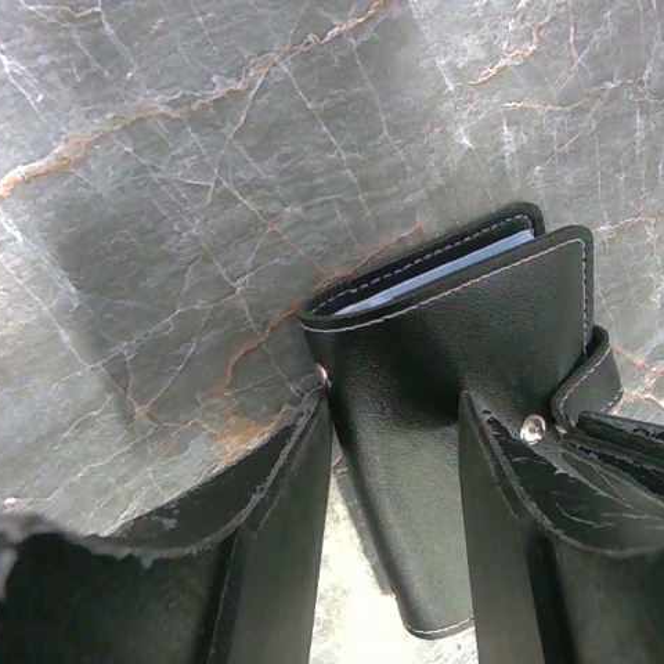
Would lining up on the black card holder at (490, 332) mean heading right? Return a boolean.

true

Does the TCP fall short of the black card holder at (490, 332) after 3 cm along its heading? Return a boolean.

false

